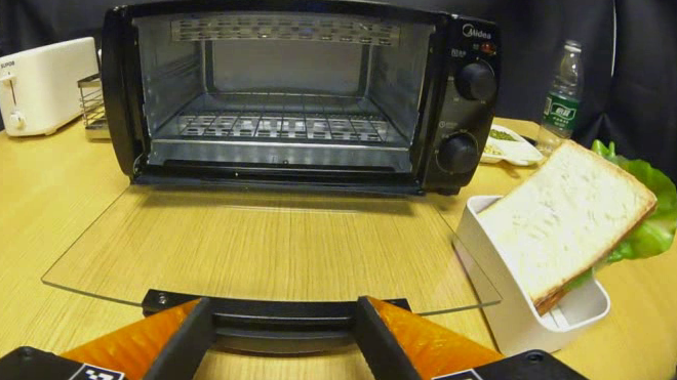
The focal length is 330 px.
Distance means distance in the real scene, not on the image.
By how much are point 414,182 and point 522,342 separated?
0.601 feet

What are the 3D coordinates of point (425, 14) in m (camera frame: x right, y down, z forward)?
(0.071, -0.149, 0.211)

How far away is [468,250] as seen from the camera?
0.23m

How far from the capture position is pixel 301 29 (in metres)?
0.22

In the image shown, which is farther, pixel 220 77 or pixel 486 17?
pixel 486 17

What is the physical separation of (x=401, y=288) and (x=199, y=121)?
10.43 inches

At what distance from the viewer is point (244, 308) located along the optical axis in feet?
0.48

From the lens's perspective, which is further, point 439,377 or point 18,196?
point 18,196

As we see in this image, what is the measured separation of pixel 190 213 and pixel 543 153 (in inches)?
19.83

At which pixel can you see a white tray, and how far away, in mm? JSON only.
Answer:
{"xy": [513, 294], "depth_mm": 163}

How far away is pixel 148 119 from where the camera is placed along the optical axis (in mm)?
243

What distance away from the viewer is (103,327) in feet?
0.45

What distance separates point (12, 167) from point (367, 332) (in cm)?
45.6

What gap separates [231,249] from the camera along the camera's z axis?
22.3cm

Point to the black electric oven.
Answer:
(299, 89)

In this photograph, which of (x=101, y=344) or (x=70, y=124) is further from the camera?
(x=70, y=124)

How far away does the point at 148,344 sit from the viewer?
92 millimetres

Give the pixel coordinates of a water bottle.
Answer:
[562,99]

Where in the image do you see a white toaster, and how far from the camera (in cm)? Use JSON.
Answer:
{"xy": [43, 84], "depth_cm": 30.3}

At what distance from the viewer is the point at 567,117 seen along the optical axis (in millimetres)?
402

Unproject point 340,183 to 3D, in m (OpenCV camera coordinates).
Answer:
(0.001, -0.006, 0.283)
